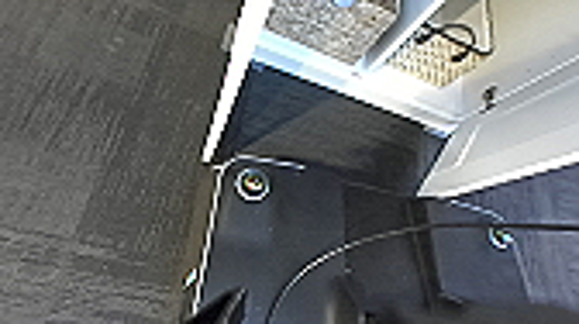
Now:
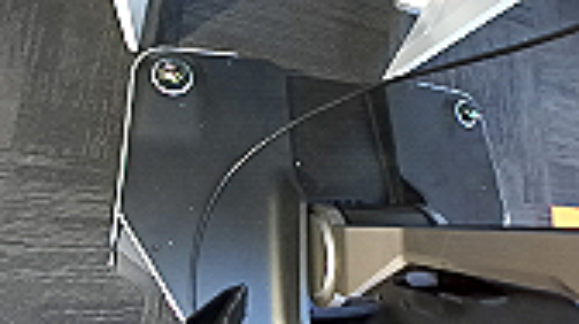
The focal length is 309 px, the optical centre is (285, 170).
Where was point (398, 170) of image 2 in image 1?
[439, 285]
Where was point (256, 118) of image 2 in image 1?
[318, 228]
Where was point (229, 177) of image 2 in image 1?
[294, 283]
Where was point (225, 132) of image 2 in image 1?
[292, 239]
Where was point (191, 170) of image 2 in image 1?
[261, 273]
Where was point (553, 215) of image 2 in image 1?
out of view
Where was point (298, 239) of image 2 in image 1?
out of view
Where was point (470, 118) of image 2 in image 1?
[502, 240]
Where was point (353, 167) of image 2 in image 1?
[397, 278]
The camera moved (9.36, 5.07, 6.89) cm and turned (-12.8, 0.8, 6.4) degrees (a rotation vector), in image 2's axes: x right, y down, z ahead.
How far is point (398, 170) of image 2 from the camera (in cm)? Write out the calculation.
Match in image 1: (439, 285)
Lens distortion: small
With the camera's turn undone = (439, 285) rotated by (12.8, -0.8, -6.4) degrees = (434, 195)
Shift in x = 434 - 398 = 36 px
Pixels from centre = 434 - 285 = 149 px
Depth = (focal length * move right - pixels from centre * move ahead) / shift = (309 * 9.36 - 149 * 6.89) / 36 = (2892.24 - 1026.61) / 36 = 1865.63 / 36 = 51.8 cm
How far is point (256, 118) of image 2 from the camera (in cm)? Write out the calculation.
Match in image 1: (318, 228)
Lens distortion: small
With the camera's turn undone = (318, 228) rotated by (12.8, -0.8, -6.4) degrees = (315, 155)
Shift in x = 315 - 256 = 59 px
Pixels from centre = 315 - 285 = 30 px
Depth = (focal length * move right - pixels from centre * move ahead) / shift = (309 * 9.36 - 30 * 6.89) / 59 = (2892.24 - 206.7) / 59 = 2685.54 / 59 = 45.5 cm
